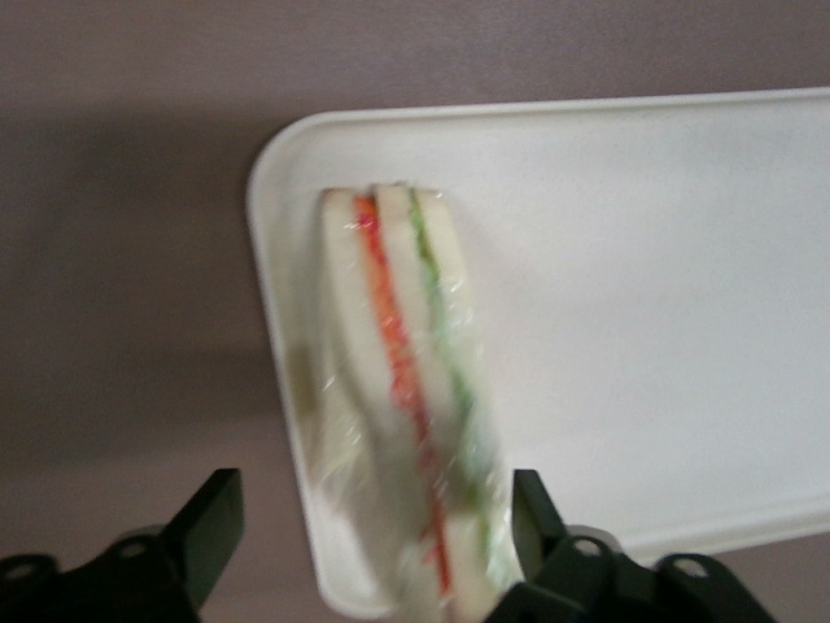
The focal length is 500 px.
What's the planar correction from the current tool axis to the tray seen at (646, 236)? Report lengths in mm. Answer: right 118mm and up 78mm
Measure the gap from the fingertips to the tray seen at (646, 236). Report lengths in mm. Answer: 164mm
